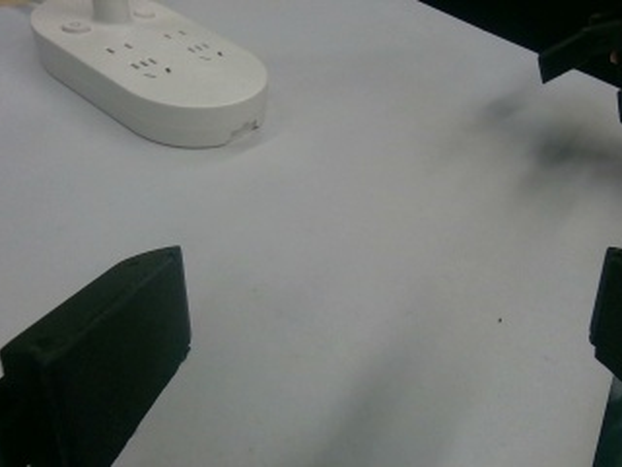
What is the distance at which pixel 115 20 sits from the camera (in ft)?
0.986

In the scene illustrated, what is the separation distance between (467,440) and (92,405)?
156 mm

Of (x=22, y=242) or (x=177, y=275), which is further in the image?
(x=22, y=242)

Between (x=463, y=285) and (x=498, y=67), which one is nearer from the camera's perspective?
(x=463, y=285)

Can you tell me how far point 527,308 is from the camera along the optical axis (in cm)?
22.2

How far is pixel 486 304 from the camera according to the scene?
22.0 centimetres

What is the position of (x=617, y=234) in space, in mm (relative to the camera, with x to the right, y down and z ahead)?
(218, 1, 280)

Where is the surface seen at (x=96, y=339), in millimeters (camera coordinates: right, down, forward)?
(-31, 15, 64)

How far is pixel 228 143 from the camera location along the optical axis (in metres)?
0.280

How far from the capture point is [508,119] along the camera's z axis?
373mm

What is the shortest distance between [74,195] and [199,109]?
0.082 m

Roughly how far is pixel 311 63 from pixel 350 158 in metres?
0.141

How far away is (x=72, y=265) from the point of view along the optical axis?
202 millimetres

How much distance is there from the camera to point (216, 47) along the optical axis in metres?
0.308

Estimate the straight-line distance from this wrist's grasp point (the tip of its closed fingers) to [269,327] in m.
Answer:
0.098

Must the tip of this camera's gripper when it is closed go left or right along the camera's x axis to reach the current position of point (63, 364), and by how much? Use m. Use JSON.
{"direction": "left", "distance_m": 0.053}

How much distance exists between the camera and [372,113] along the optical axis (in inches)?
13.41

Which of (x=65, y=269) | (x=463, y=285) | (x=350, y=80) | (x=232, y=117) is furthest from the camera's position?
(x=350, y=80)

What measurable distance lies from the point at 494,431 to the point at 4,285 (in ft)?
0.718

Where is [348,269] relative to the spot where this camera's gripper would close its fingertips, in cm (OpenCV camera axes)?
(0.0, 1.3, 11.3)

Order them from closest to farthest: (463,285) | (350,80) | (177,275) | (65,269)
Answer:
(177,275) → (65,269) → (463,285) → (350,80)

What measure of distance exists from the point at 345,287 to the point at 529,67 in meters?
0.421

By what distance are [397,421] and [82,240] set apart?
0.553 ft

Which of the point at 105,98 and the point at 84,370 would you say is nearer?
the point at 84,370

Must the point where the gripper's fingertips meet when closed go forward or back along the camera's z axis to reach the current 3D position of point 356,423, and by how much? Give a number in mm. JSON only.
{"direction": "forward", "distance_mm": 58}

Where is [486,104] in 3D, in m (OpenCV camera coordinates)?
(0.168, -0.123, 0.386)

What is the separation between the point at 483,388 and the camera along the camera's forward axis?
186mm
